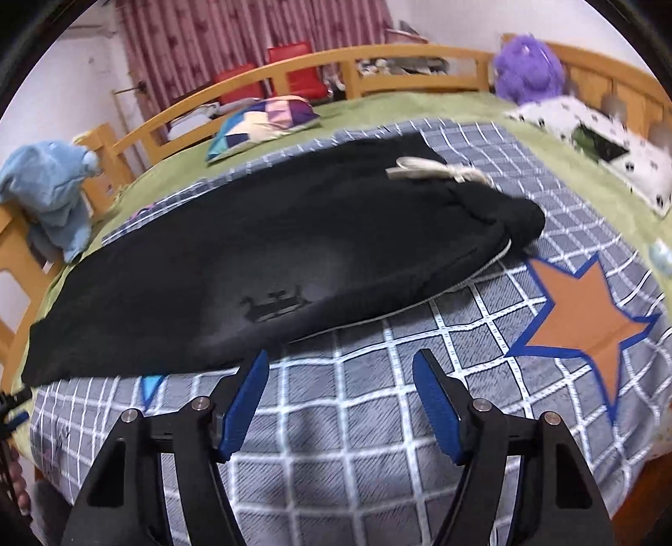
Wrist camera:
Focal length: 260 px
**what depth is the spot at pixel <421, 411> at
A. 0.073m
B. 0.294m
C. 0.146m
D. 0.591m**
C

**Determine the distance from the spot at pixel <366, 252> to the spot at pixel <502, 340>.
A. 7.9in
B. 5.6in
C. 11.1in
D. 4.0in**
B

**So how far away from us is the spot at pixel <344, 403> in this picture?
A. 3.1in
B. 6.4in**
B

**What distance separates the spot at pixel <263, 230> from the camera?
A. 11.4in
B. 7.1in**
A

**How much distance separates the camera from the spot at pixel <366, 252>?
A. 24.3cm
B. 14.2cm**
A

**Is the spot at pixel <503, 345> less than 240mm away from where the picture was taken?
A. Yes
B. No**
A

